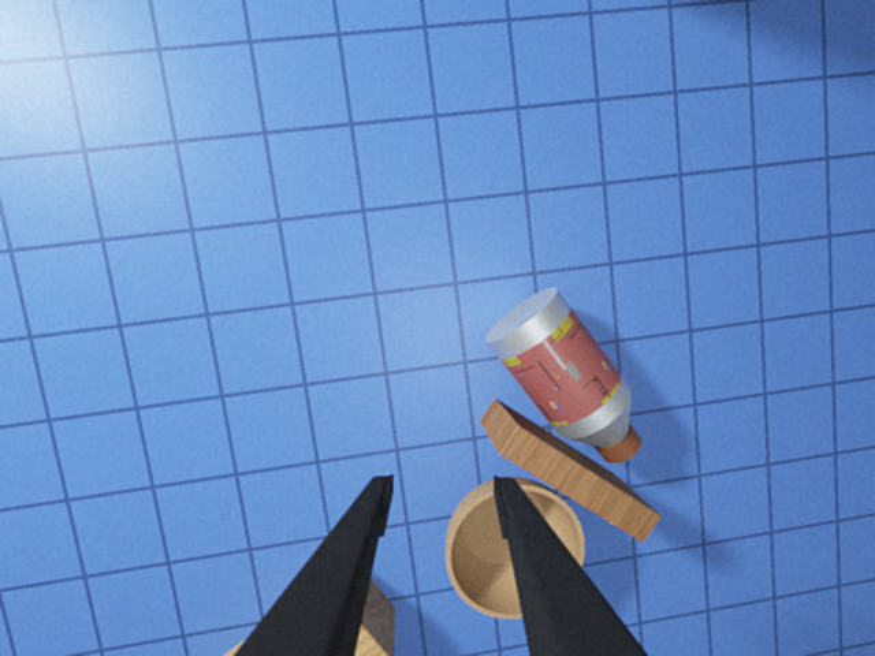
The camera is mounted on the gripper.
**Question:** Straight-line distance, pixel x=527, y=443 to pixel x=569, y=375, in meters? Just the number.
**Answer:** 0.050

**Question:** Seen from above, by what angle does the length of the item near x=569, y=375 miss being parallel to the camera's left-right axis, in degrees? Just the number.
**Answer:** 52

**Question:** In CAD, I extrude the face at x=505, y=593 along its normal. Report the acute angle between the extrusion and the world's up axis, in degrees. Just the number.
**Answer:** 74

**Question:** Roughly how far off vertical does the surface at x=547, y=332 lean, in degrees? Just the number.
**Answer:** 87

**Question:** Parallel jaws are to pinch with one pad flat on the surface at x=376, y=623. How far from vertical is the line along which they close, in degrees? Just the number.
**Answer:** 90

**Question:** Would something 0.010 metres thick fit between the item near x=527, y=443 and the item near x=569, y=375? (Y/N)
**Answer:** N

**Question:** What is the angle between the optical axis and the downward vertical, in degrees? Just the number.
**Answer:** 7

